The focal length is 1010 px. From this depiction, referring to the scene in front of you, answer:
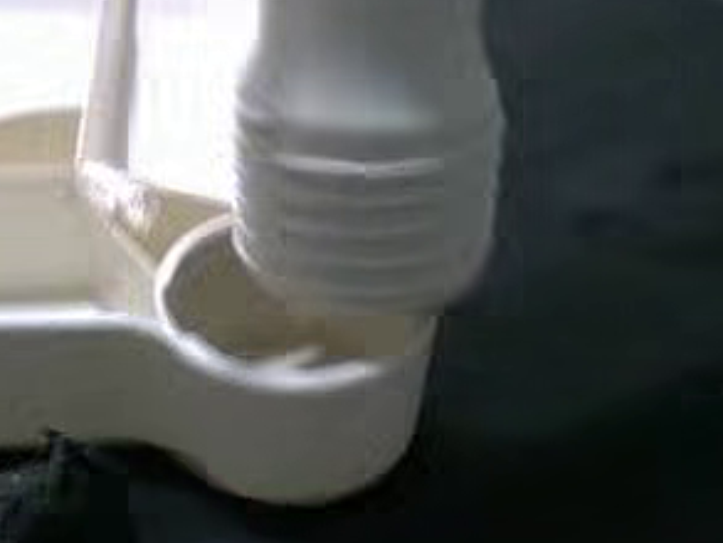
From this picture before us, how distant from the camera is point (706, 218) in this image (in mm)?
272

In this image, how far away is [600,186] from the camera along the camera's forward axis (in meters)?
0.282

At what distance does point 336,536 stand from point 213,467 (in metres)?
0.027

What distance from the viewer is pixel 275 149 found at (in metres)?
0.158

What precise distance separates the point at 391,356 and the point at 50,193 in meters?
0.082

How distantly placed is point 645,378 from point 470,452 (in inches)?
1.87

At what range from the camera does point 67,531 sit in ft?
0.286

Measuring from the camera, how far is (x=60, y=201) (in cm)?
21.2

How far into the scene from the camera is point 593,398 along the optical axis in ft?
0.700

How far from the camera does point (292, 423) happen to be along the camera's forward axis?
0.584 ft

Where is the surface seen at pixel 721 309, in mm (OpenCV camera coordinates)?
(87, 10, 240)

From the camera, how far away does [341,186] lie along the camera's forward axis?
156 millimetres

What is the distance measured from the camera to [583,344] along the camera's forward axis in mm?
227

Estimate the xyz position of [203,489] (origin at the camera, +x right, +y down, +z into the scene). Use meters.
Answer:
(-0.030, 0.042, 0.190)

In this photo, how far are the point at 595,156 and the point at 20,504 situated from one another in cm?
24.0

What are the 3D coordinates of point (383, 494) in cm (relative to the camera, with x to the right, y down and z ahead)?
(0.4, 4.4, 19.2)
